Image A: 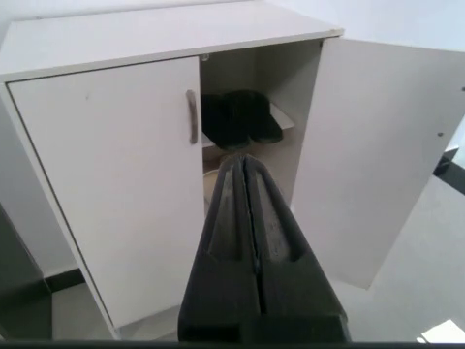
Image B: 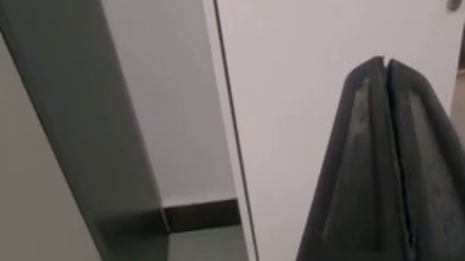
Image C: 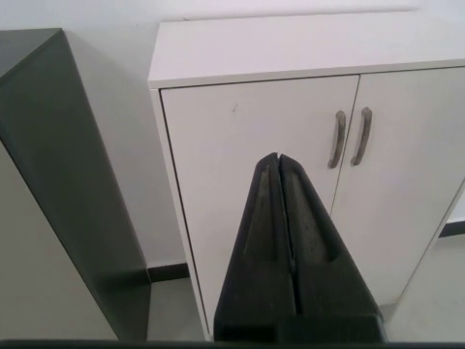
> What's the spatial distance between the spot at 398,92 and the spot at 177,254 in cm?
82.0
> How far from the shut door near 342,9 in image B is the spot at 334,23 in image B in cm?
1.8
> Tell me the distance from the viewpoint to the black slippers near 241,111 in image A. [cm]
73.4
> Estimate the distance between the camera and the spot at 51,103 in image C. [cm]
55.2
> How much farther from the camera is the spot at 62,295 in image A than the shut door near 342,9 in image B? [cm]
40.4
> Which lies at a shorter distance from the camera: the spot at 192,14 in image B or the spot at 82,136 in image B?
spot at 82,136 in image B
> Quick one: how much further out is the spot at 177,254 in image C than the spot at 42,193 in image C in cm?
55.3
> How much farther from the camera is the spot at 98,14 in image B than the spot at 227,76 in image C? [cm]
44.1
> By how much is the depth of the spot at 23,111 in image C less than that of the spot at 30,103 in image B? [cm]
18.0
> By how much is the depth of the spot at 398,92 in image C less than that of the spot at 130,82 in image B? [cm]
49.8
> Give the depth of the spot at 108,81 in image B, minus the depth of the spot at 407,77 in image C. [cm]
42.1
